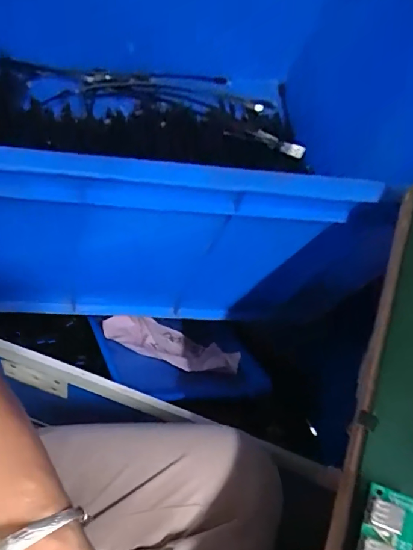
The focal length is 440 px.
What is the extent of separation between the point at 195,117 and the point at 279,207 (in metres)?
0.313

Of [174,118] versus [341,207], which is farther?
[174,118]

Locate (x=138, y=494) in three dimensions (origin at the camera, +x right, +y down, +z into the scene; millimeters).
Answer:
(-54, 183, 330)

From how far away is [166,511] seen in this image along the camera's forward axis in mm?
329

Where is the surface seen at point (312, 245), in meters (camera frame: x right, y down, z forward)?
(0.096, -0.016, 0.512)

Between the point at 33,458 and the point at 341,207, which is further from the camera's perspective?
the point at 341,207

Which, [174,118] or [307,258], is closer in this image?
[307,258]

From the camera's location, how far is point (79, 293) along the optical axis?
51.2cm

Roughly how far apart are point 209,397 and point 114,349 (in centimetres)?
14.8

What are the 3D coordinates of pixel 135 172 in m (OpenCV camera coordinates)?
(-0.057, -0.066, 0.354)

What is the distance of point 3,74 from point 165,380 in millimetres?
445

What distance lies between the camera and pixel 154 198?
37.7cm

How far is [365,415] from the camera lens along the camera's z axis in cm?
25.7

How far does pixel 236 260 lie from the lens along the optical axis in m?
0.496

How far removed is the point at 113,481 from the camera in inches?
13.27

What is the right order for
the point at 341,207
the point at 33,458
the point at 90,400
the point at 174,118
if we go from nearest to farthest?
the point at 33,458 < the point at 341,207 < the point at 90,400 < the point at 174,118

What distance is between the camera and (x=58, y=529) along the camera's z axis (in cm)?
17.9

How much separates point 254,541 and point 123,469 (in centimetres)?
12.0

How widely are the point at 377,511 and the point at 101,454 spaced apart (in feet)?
0.755

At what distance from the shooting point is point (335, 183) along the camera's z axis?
39.9 centimetres

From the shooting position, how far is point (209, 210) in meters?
0.400

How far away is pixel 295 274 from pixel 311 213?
12.2cm

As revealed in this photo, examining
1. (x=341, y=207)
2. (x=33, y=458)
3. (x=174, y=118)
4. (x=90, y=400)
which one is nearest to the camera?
(x=33, y=458)
